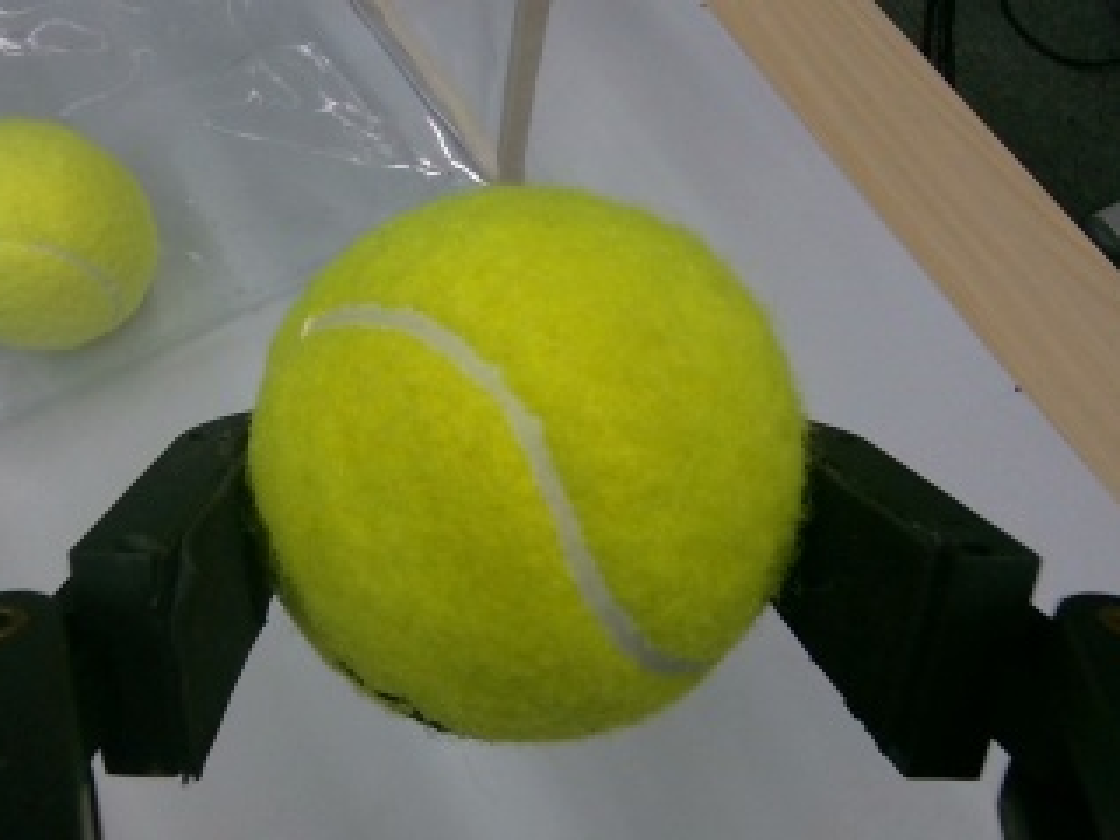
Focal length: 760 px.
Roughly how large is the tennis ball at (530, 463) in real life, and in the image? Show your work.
Actual span ≈ 5.5 cm
Edge pixels: (462, 198), (600, 730)
Span in pixels = √((600 - 462)² + (730 - 198)²) = 550 px
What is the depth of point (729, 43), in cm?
31.9
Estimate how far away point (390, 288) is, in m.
0.07
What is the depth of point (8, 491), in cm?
23.6
